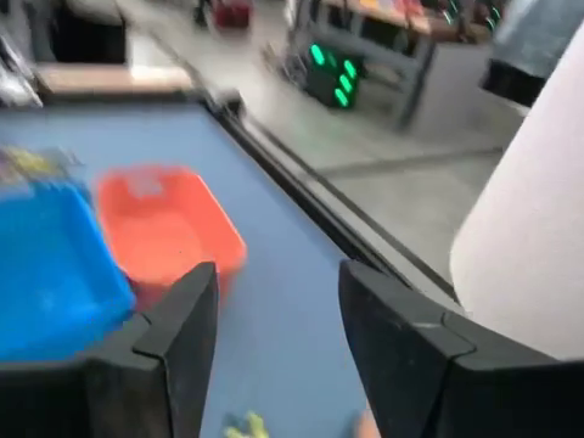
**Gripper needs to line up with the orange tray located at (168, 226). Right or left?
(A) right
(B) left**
B

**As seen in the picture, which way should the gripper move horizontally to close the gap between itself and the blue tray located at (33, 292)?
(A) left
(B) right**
A

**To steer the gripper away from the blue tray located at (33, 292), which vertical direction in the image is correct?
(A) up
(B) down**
A

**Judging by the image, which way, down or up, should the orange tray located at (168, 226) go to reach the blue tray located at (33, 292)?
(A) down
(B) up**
A

